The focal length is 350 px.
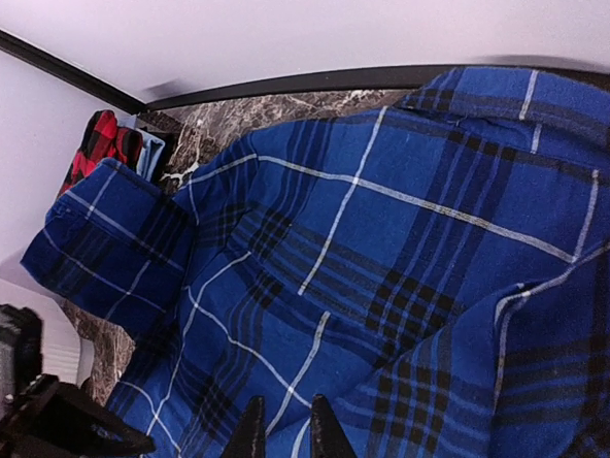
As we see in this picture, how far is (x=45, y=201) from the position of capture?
576 mm

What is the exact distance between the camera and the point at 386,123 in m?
0.194

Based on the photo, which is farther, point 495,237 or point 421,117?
point 421,117

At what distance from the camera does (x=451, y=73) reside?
179 mm

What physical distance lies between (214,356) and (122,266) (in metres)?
0.109

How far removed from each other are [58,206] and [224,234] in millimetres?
143

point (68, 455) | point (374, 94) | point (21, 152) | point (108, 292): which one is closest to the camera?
point (68, 455)

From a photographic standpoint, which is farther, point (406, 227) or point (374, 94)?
point (374, 94)

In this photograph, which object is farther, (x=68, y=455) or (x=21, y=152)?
(x=21, y=152)

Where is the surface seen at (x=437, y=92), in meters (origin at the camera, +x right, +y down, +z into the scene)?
(0.075, -0.076, 0.178)

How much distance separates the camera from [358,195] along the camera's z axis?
0.642 feet

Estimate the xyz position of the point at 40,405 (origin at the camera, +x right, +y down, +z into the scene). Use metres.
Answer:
(-0.175, 0.119, 0.169)

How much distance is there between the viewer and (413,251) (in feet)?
0.550

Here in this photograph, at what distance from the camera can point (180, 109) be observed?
1.492ft

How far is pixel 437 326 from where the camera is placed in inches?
5.78

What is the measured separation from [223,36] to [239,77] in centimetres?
8.3

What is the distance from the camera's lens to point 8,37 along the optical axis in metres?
0.420

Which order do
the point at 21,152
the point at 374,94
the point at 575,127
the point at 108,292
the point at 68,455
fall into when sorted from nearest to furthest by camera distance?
1. the point at 575,127
2. the point at 68,455
3. the point at 374,94
4. the point at 108,292
5. the point at 21,152

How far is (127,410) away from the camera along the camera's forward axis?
0.285m

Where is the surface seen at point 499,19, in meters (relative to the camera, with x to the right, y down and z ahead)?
(0.117, -0.123, 0.162)

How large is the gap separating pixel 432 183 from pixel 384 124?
0.048 metres

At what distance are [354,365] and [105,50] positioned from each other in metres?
0.520

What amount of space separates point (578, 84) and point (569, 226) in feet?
0.229
